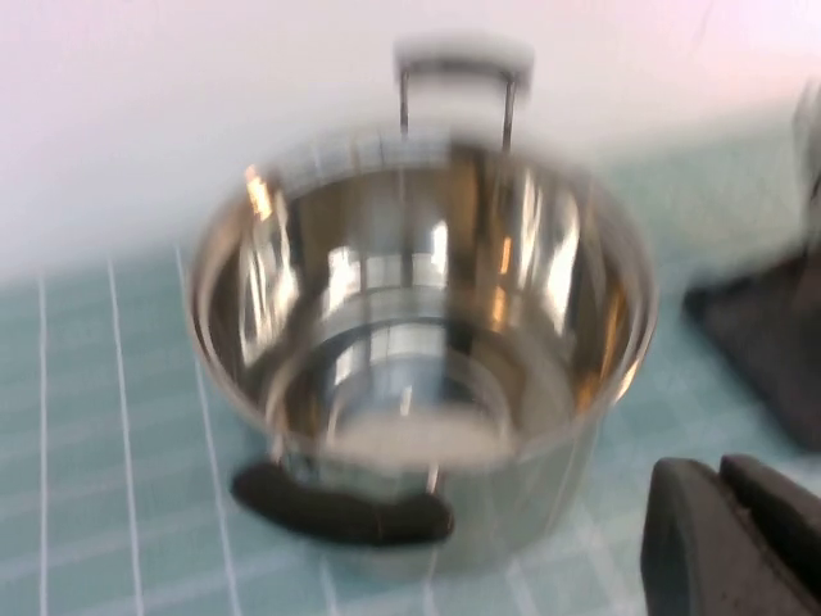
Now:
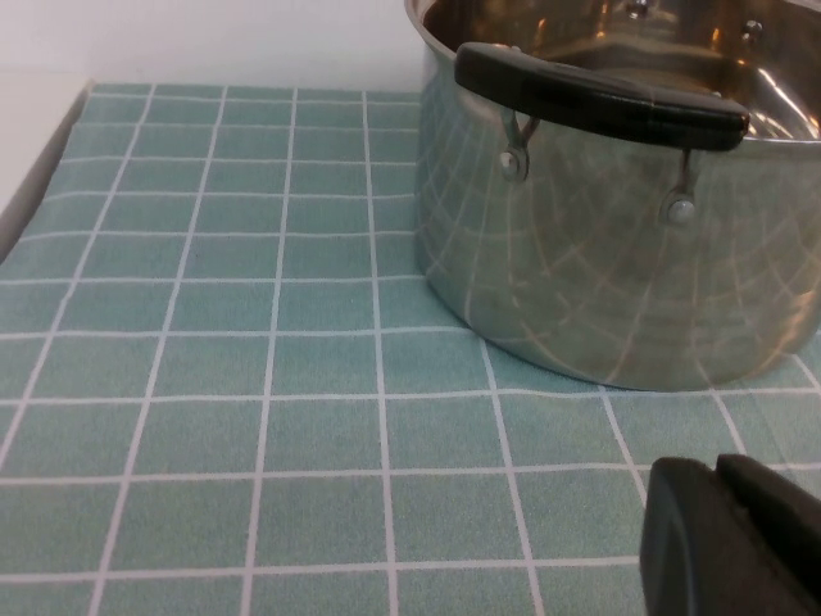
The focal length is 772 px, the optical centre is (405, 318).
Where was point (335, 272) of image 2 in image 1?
[183, 504]
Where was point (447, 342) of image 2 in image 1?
[291, 562]
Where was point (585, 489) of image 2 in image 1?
out of view
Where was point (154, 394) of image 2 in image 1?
out of view
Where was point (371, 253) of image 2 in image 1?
[212, 470]
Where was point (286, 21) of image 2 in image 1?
[87, 213]
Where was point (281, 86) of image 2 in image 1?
[98, 265]
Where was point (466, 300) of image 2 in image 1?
hidden
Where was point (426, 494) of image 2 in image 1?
out of view
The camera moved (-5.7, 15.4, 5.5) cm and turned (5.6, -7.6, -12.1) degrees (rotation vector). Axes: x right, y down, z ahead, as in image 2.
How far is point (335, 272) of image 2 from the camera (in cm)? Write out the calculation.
Same point in image 1: (183, 504)
Lens distortion: small
Without the rotation = (183, 504) rotated by (-5.6, 7.6, 12.1) degrees = (244, 538)
Parallax in y = 538 - 272 = 266 px
Pixels from centre = 538 - 318 = 220 px
Depth = (focal length * move down - pixels from centre * move ahead) / parallax = (772 * 15.4 - 220 * 5.5) / 266 = (11888.8 - 1210) / 266 = 10678.8 / 266 = 40.1 cm
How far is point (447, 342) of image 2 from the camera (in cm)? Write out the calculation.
Same point in image 1: (291, 562)
Lens distortion: small
Without the rotation = (291, 562) rotated by (-5.6, 7.6, 12.1) degrees = (334, 623)
Parallax in y = 623 - 342 = 281 px
Pixels from centre = 623 - 318 = 305 px
Depth = (focal length * move down - pixels from centre * move ahead) / parallax = (772 * 15.4 - 305 * 5.5) / 281 = (11888.8 - 1677.5) / 281 = 10211.3 / 281 = 36.3 cm
